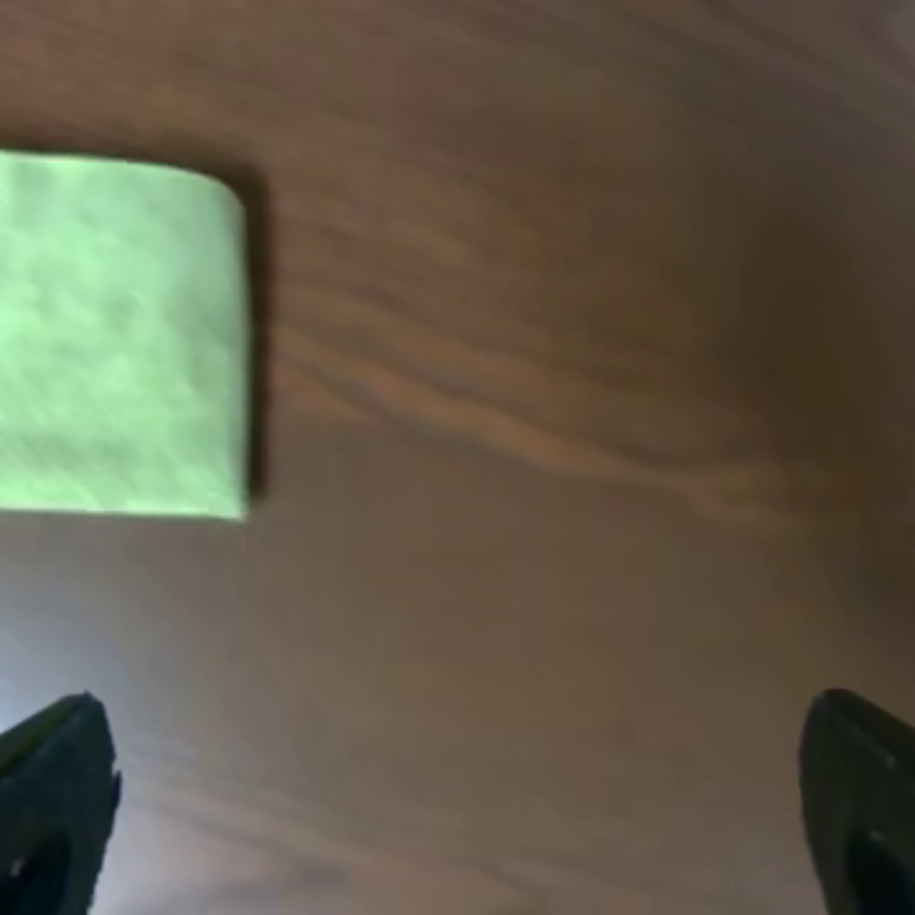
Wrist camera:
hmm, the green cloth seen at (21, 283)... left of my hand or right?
left
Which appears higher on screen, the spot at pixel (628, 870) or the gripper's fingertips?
the gripper's fingertips
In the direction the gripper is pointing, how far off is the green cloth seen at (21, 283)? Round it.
0.21 m
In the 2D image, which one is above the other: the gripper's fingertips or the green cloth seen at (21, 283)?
the green cloth seen at (21, 283)
